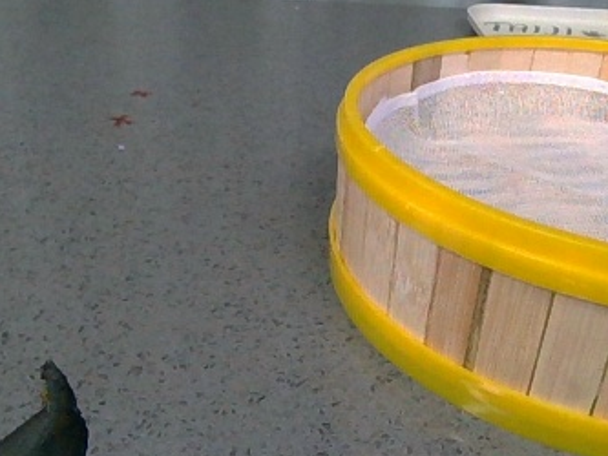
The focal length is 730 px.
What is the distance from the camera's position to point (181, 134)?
0.415m

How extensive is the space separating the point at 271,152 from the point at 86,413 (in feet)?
0.686

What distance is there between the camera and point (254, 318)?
10.36 inches

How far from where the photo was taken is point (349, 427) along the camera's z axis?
0.708ft

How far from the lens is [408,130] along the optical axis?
0.329m

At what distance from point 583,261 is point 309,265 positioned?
0.435ft

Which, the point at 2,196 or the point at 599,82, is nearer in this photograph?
the point at 2,196

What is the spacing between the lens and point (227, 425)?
0.214 meters

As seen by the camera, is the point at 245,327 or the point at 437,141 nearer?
the point at 245,327

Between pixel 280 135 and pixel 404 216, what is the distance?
0.211 metres

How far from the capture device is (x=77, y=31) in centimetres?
60.7

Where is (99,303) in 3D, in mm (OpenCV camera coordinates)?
(-75, 28, 267)

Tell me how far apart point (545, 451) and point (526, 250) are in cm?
6.4

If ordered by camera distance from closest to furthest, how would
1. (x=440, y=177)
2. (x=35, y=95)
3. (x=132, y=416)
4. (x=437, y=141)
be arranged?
1. (x=132, y=416)
2. (x=440, y=177)
3. (x=437, y=141)
4. (x=35, y=95)

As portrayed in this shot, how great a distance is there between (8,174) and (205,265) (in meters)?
0.132

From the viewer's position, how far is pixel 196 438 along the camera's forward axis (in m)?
0.209

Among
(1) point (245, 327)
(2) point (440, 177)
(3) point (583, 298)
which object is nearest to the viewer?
(3) point (583, 298)

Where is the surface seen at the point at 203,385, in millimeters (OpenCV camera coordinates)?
(-32, 50, 229)

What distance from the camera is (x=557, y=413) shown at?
0.203 metres

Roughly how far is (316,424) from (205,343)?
53 mm

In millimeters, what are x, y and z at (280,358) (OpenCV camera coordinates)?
(-8, 44, 244)

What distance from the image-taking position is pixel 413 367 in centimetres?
23.3

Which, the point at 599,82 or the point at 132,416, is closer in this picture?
the point at 132,416
